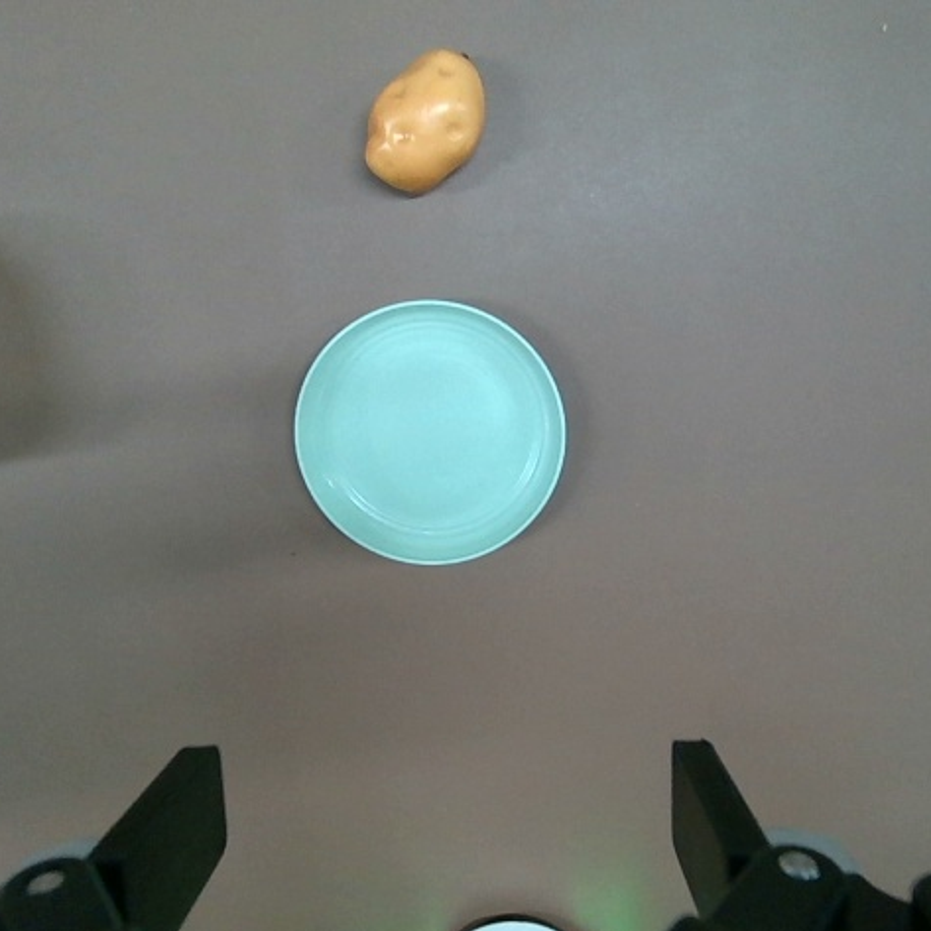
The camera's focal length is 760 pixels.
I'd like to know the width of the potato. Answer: Approx. 9.2 centimetres.
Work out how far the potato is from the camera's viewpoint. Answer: Approx. 47.5 centimetres.
